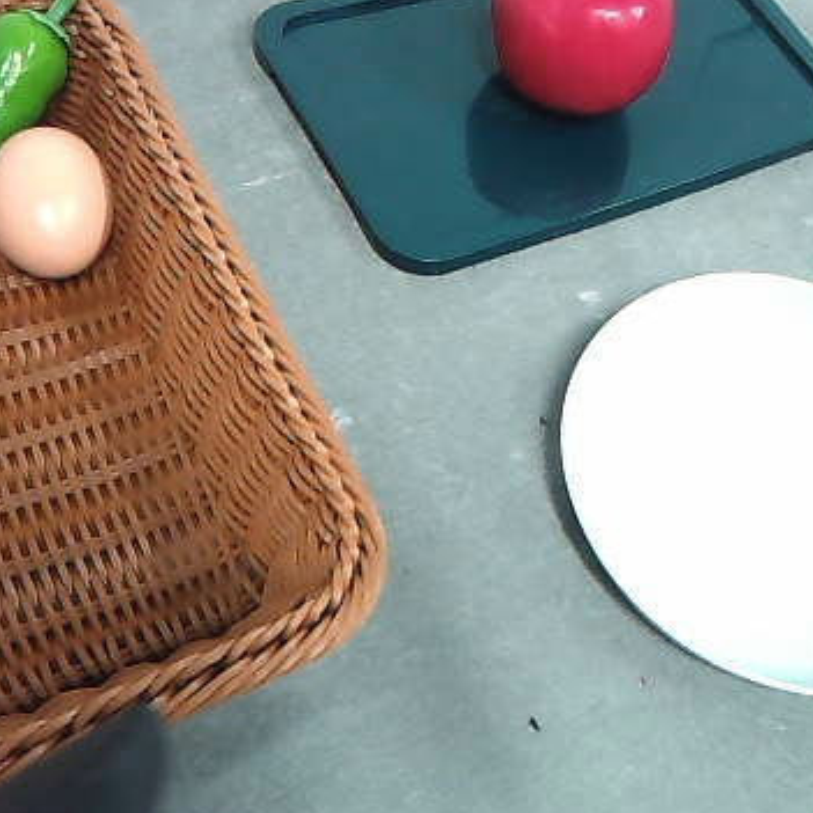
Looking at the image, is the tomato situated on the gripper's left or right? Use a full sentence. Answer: To reach the tomato, the hand has to go right.
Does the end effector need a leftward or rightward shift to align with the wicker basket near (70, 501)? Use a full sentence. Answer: Aligning the TCP with the wicker basket requires a shift to the left.
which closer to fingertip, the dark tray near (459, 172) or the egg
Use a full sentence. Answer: Of the egg and the dark tray, the fingertips are closer to the egg.
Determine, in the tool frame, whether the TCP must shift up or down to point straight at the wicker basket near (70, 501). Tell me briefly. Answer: It's down in the gripper's frame.
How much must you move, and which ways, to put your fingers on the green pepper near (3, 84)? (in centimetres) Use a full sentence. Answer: Your fingertips get to the green pepper if you move the hand 18.8cm to the left, 6.9cm up and 29.8cm forward.
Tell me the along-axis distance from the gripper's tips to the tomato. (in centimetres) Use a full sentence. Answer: Projected onto the approach axis, the distance from the fingertips to the tomato comes to 38.9cm.
